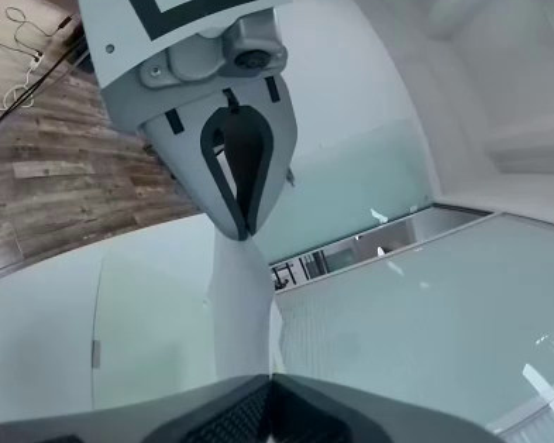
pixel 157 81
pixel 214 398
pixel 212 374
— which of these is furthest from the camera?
pixel 212 374

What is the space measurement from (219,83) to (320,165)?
5.965ft

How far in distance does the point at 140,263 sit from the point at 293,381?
1.036ft

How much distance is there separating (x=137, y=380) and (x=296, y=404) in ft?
0.841

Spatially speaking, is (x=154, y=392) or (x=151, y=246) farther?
(x=151, y=246)

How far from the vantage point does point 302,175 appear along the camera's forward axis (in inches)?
72.98

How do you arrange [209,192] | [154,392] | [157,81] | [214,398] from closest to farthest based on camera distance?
[214,398], [157,81], [209,192], [154,392]

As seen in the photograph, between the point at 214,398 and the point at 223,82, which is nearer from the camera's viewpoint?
the point at 214,398

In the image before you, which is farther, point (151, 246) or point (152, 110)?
point (151, 246)

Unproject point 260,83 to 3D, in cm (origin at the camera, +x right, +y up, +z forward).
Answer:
(-1.0, 8.6, 12.5)

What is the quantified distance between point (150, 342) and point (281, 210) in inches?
66.22

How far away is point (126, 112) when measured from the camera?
0.092 meters

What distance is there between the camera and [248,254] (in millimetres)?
160

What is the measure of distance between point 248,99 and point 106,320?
28.5cm

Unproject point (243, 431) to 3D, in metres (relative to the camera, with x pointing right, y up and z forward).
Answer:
(-0.014, -0.087, 0.062)

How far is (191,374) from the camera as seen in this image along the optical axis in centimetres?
27.4

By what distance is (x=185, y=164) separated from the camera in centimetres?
12.3

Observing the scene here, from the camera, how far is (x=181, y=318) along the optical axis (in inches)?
12.68

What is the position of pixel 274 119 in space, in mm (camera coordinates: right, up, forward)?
(-2, 68, 138)

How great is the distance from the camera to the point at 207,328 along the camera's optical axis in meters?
0.370

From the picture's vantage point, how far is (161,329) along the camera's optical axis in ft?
0.895

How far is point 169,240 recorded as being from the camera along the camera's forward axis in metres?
0.394

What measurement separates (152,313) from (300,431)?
30.2 cm
